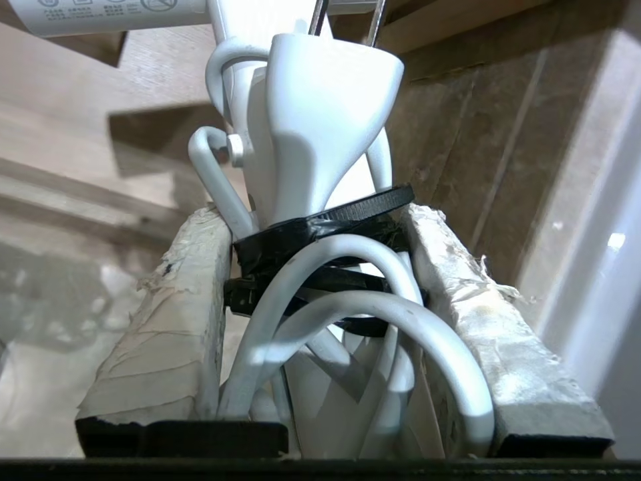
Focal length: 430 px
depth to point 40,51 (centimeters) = 45
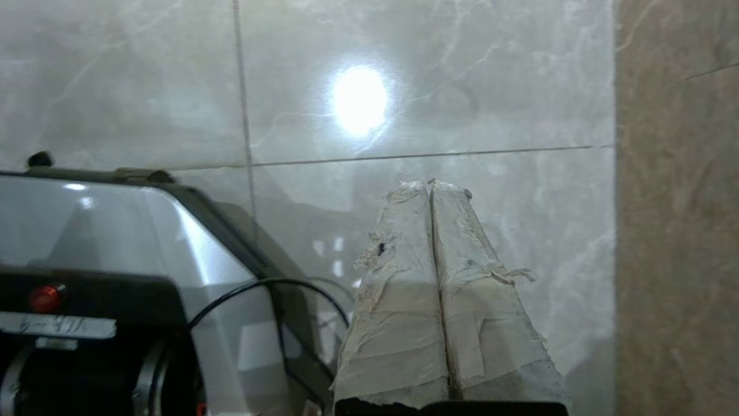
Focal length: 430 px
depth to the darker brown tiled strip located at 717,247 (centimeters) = 46
